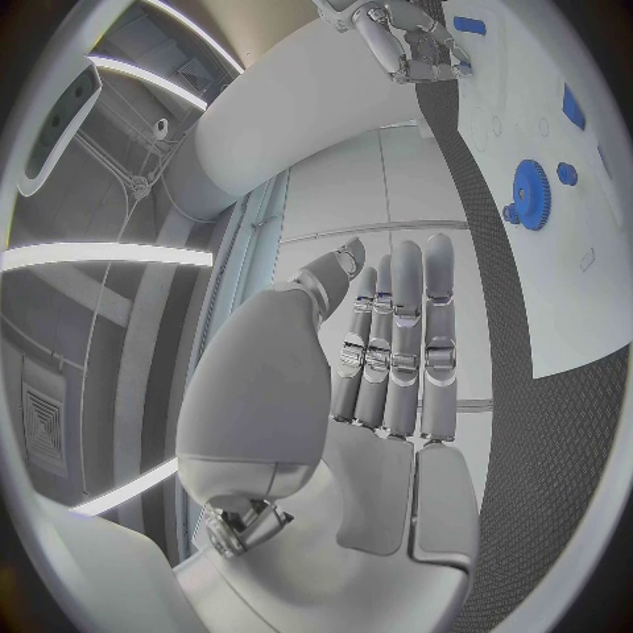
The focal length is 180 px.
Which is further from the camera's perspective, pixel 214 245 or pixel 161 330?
pixel 214 245

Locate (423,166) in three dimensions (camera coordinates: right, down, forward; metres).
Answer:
(0.766, -0.893, 1.016)

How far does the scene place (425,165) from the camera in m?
1.015

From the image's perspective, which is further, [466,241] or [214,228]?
[214,228]

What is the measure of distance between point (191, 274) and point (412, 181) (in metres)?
2.017

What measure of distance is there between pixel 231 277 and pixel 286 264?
92.5 centimetres

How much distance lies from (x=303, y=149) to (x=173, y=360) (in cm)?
180.2

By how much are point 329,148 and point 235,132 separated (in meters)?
0.912

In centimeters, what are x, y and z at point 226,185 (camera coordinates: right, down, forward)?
(-90.3, -102.4, 141.6)

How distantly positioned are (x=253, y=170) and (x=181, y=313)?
1.229m

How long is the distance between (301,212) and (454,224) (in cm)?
111.0

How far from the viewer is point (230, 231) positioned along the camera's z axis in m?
1.842

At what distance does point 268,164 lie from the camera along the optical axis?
1.329 meters

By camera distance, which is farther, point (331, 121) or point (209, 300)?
point (209, 300)

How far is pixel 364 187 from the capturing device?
46.19 inches

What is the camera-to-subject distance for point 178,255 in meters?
1.004

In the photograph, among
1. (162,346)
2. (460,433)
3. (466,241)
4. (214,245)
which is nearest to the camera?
(460,433)

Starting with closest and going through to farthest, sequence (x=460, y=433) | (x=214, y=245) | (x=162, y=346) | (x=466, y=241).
(x=460, y=433) → (x=466, y=241) → (x=162, y=346) → (x=214, y=245)

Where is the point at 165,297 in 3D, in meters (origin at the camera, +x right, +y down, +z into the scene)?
(-1.334, -0.143, 1.212)

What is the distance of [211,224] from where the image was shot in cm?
185.9

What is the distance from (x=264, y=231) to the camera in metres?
2.114

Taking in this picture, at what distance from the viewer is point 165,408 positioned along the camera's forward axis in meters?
1.070

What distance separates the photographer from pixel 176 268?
4.386 feet
